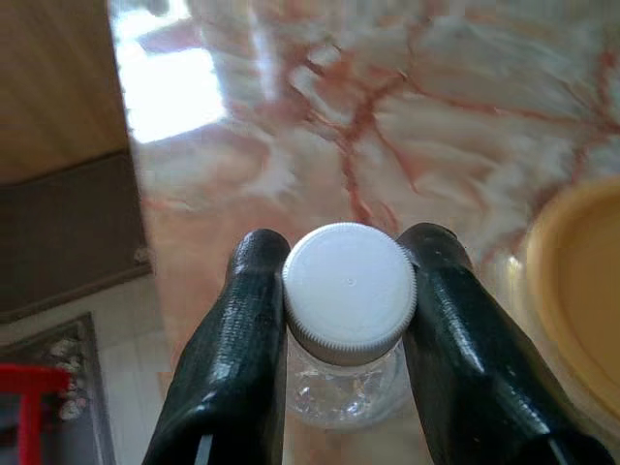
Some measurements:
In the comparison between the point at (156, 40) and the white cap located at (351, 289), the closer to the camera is the white cap located at (351, 289).
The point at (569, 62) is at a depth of 0.32 m.
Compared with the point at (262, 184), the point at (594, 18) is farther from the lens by 0.08 m.
